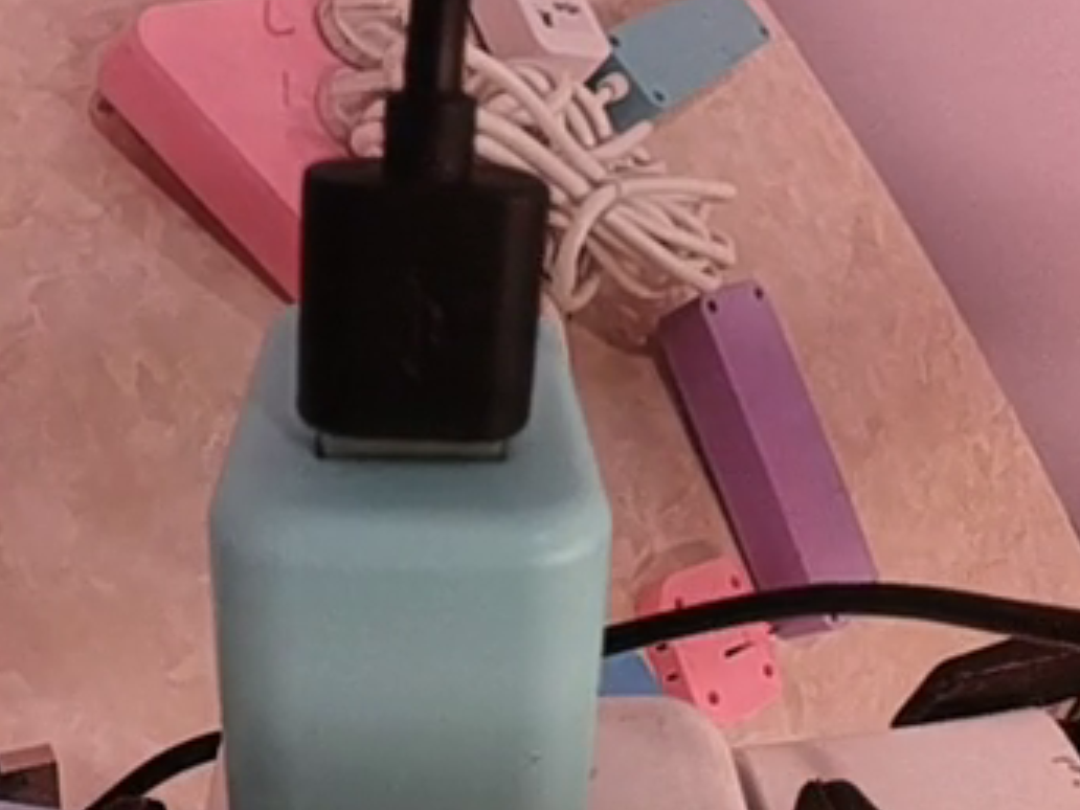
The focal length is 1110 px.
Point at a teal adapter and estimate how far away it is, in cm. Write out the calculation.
Location: (409, 601)
Edges: (216, 636), (599, 650)
Size in the image = √((599 - 216)² + (650 - 636)²) = 383 px
Actual size ≈ 2.4 cm
Depth = focal length × actual size / size in the image = 1110 × 2.4 / 383 = 7.0 cm
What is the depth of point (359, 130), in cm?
38.7
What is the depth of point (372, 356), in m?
0.07
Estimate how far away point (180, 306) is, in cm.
37.9
